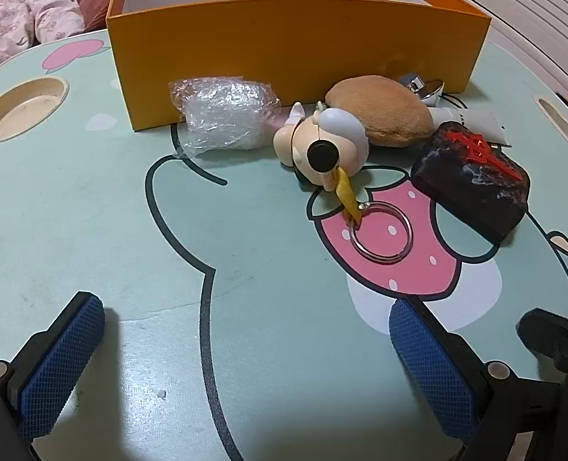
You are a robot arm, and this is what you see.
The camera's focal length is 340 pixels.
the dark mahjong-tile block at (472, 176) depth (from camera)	5 inches.
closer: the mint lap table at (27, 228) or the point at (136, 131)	The mint lap table at (27, 228).
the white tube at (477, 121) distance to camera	7 inches.
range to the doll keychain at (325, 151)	5 inches.
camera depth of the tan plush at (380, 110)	6 inches.
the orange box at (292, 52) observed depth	6 inches.
